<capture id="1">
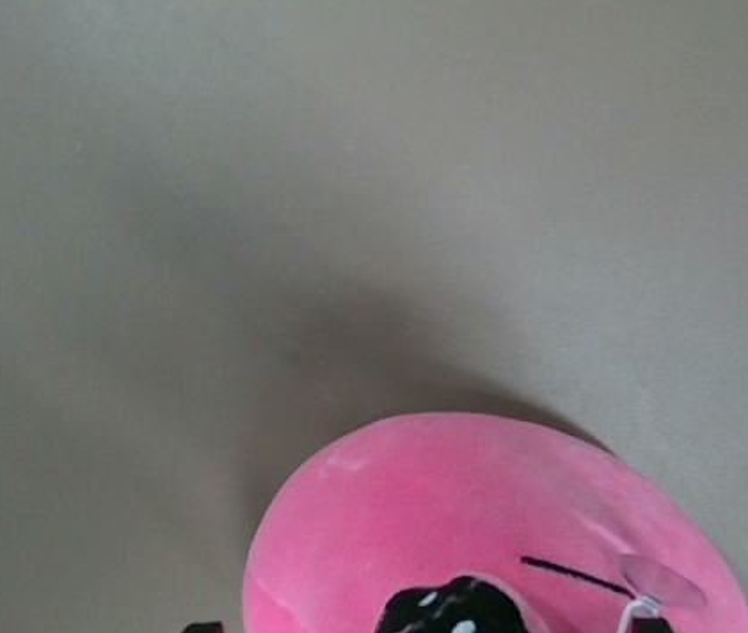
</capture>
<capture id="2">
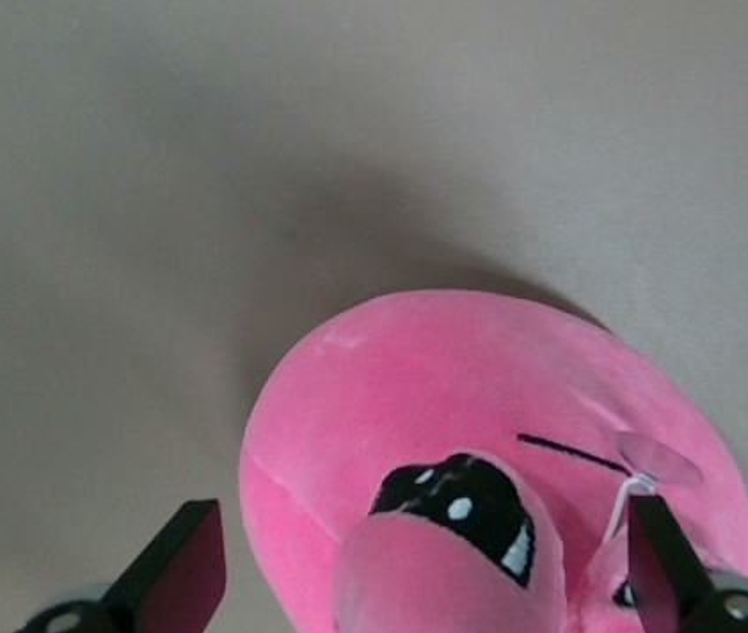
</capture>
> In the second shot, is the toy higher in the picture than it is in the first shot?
Yes.
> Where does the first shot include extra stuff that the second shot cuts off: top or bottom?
Top.
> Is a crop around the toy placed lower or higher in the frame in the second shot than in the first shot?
Higher.
